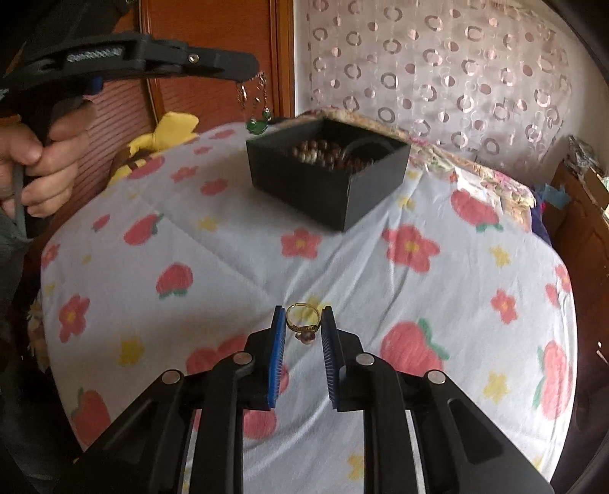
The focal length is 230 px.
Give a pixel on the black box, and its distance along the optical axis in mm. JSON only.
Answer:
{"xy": [327, 190], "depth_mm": 180}

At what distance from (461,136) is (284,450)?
2140 millimetres

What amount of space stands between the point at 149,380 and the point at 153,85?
92.2 centimetres

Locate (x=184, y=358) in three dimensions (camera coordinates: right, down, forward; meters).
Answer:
(-0.079, 0.068, 0.131)

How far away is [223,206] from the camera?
234 mm

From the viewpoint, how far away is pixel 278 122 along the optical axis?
3.650 ft

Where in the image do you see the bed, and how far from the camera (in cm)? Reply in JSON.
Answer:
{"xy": [228, 258], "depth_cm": 18.7}

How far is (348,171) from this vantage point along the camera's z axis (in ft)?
0.806

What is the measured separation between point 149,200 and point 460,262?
36.4cm

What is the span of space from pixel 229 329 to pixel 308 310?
5.5 cm

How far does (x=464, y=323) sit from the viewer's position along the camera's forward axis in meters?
0.144

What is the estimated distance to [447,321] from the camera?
14.6 centimetres

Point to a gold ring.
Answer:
(303, 321)

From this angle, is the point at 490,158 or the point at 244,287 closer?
the point at 244,287

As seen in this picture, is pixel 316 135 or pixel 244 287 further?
pixel 316 135

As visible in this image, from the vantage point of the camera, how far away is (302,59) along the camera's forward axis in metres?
1.626

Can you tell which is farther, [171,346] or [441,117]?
[441,117]

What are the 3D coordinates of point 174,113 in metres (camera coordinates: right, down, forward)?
(-0.376, -0.419, 0.515)

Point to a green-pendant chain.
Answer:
(256, 101)

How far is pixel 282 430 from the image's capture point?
105 mm

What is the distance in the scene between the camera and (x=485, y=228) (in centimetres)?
21.5
